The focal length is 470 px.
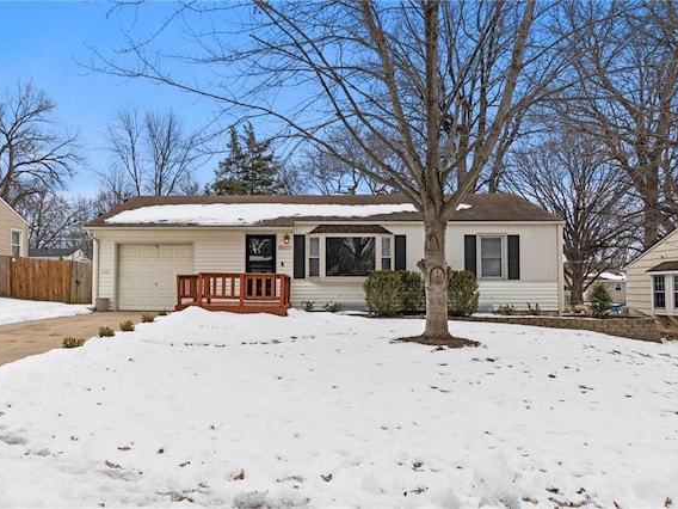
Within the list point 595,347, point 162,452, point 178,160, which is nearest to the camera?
point 162,452

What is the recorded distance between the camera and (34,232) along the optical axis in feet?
123

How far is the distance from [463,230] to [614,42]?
761 centimetres

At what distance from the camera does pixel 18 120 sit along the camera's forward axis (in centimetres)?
2872

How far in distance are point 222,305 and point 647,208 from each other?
11875mm

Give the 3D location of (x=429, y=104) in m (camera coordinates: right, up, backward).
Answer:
(1.46, 2.42, -7.62)

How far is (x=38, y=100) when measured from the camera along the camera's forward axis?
2873 centimetres

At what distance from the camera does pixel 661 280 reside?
16.2 meters

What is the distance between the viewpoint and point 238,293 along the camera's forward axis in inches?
519

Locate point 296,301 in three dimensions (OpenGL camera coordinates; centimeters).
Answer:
(-124, -138, -1385)

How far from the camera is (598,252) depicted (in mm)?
24159

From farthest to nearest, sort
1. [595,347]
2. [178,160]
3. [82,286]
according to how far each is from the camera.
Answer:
[178,160], [82,286], [595,347]

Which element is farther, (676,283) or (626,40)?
(676,283)

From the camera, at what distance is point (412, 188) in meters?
8.22

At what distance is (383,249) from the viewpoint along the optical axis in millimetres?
13922

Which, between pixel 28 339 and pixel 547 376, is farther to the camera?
pixel 28 339

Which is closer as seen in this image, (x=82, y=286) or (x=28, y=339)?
(x=28, y=339)

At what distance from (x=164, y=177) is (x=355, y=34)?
2446 centimetres

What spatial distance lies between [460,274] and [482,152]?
548 centimetres

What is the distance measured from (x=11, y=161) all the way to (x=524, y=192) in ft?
98.5

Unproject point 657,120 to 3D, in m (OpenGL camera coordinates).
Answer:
(4.76, 2.01, -7.01)

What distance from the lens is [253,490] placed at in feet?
9.88

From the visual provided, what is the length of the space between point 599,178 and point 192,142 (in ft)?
64.8
